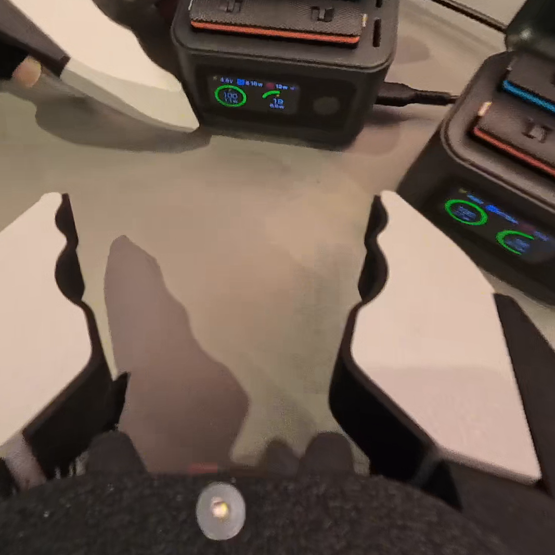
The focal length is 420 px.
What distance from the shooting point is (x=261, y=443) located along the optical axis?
14.9 centimetres

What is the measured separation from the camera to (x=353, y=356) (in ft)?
0.255

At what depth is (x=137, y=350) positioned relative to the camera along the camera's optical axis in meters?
0.152

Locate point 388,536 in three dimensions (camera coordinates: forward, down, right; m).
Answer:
(0.054, 0.028, 0.012)

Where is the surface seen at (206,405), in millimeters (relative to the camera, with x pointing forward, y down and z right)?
(150, 42, -26)

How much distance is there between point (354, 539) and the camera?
0.054 m

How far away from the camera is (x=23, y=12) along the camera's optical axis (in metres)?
0.110

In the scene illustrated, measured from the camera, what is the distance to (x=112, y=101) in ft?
0.457

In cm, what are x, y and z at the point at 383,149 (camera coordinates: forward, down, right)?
(17.9, -5.6, 4.3)

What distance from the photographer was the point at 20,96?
174 millimetres

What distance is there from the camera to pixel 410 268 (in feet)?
0.320

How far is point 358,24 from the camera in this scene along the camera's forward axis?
12.7 centimetres
